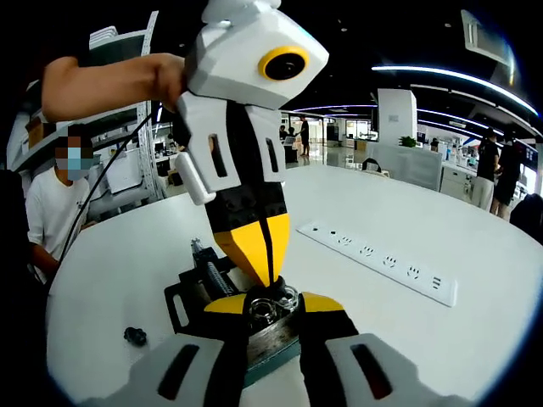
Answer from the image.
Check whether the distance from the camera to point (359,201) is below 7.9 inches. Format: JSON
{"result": false}

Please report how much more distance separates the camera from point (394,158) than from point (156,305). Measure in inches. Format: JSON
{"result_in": 21.6}

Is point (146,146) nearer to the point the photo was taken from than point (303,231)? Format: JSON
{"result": false}

